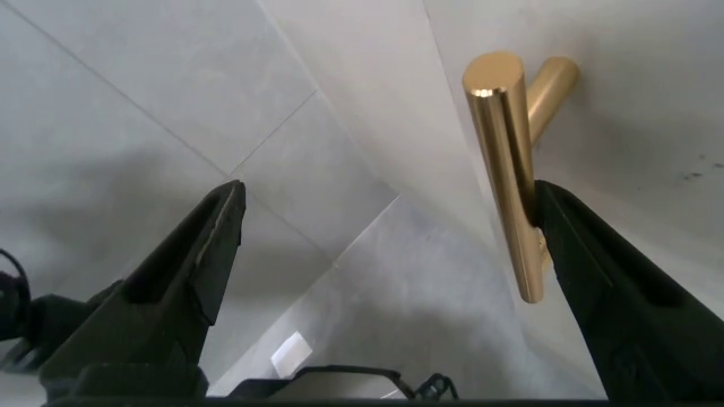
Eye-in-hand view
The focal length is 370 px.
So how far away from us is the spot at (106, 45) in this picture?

47.3 centimeters

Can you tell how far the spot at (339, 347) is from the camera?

80.7 centimeters

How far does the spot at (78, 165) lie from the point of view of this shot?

53.3 centimeters

